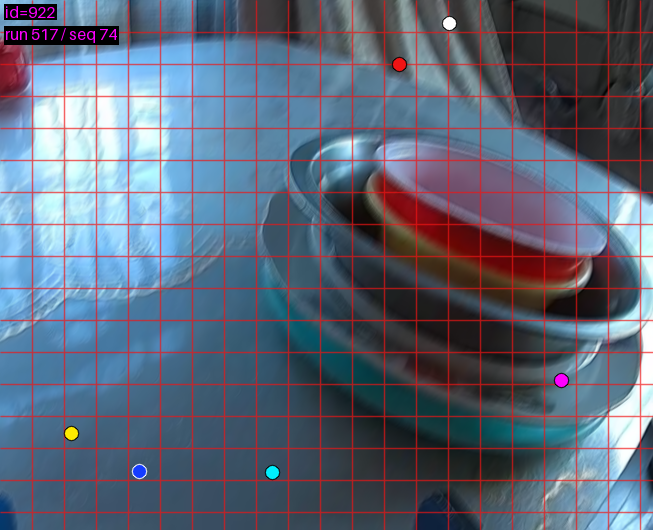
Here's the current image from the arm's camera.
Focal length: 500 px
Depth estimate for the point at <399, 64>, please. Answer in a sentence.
It's roughly 1.218 metres from the lens.
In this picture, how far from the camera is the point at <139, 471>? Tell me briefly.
Close to 0.155 metres.
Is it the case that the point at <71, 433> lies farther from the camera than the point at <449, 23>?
nope
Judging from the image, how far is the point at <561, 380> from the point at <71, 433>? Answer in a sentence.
It's about 0.194 metres.
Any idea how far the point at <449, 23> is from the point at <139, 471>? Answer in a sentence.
I get 1.567 metres.
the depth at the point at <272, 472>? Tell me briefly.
0.166 metres or so.
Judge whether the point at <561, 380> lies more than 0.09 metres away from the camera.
yep
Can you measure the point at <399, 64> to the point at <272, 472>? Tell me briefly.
Around 1.228 metres, point to point.
